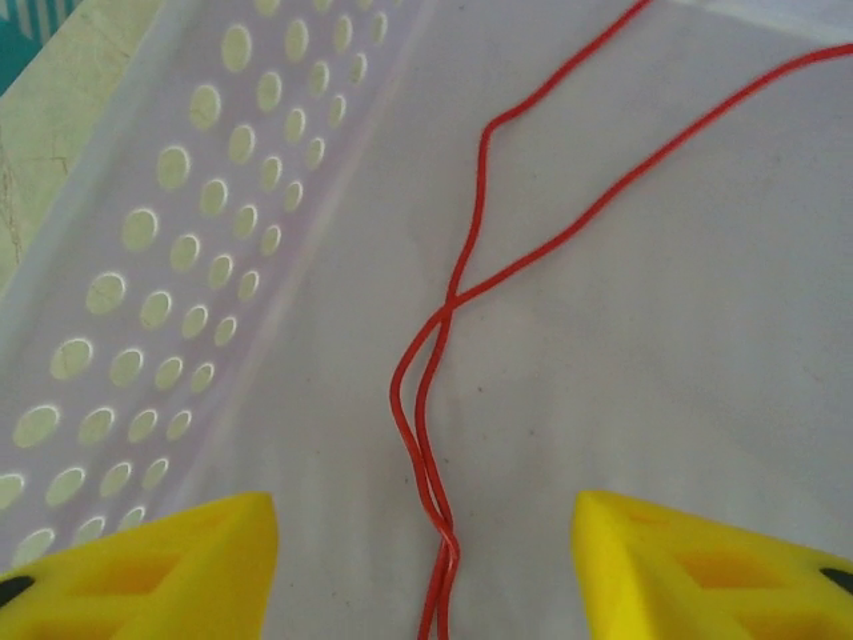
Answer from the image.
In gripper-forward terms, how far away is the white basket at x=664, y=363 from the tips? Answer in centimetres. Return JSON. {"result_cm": 6.2}
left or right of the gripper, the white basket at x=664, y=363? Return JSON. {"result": "right"}
